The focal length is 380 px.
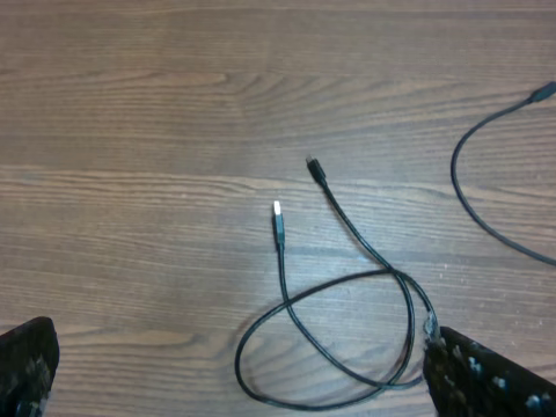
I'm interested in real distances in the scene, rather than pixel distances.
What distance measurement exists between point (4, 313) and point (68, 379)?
0.097 m

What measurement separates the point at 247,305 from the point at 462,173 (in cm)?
26.2

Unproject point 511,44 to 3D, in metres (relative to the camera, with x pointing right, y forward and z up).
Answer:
(0.263, 0.445, 0.185)

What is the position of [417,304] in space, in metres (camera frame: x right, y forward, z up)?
(0.134, 0.376, -0.093)

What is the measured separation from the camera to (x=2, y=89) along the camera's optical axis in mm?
415

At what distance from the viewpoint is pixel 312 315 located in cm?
37.0

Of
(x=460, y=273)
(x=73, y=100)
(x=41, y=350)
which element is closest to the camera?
(x=41, y=350)

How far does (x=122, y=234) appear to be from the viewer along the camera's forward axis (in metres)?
0.381

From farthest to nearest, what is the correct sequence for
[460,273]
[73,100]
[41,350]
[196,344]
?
1. [73,100]
2. [460,273]
3. [196,344]
4. [41,350]

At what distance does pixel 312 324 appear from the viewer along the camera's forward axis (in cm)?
36.8

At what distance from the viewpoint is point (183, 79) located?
42.4 cm

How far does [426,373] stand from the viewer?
0.101 meters

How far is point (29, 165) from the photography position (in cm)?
39.5

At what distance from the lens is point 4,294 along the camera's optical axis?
1.190 feet

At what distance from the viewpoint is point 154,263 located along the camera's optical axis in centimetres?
37.6

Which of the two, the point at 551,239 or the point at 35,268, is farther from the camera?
the point at 551,239

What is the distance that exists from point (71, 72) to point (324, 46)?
0.978 feet

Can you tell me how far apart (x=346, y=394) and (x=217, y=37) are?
0.407m

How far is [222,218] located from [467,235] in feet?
0.813

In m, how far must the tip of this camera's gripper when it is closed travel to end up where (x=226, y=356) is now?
0.288

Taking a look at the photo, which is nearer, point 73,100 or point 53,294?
point 53,294

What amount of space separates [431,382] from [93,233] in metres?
0.367

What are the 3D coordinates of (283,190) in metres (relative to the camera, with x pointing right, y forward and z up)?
(0.005, 0.397, 0.019)

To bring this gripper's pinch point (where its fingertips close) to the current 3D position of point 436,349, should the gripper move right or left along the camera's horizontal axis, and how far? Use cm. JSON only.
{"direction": "right", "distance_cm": 4.8}

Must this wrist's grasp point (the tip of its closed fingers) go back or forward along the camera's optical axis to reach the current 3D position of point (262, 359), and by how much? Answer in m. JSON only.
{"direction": "forward", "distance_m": 0.264}

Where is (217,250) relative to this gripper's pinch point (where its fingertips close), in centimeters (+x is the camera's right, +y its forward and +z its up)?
(-5.4, 28.6, -0.9)

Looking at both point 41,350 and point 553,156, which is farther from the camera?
point 553,156
